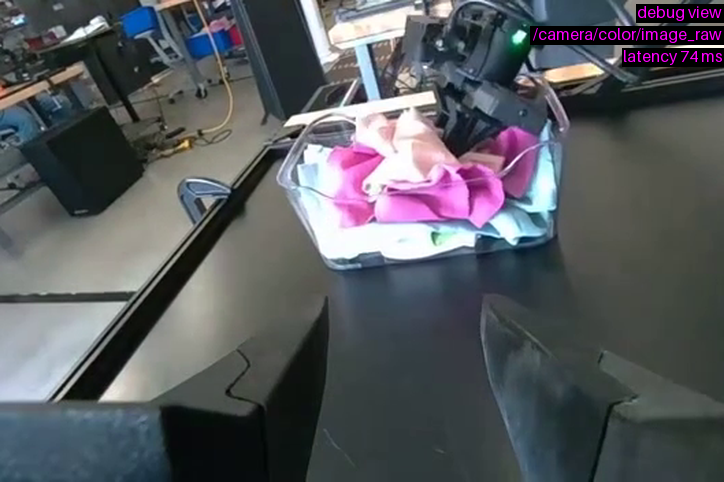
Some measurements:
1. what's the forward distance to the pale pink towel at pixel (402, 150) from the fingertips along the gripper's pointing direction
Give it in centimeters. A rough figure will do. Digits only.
28
